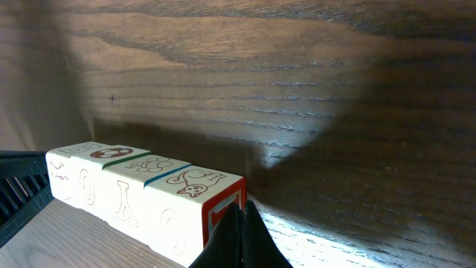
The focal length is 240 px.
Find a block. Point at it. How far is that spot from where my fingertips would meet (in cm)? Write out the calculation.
Where the fingertips would meet: pixel (235, 221), depth ≈ 9.5 cm
Block: pixel (189, 196), depth ≈ 8.7 cm
Forward = object depth − fingertip depth = 8.7 − 9.5 = -0.8 cm
Right of the fingertips ≈ -1.7 cm
Down from the fingertips ≈ -1.2 cm
Total distance = √(forward² + right² + down²) = √((-0.8)² + (-1.7)² + (-1.2)²) = 2.2 cm
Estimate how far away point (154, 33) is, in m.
0.12
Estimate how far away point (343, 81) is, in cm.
7.8
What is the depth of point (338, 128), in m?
0.08
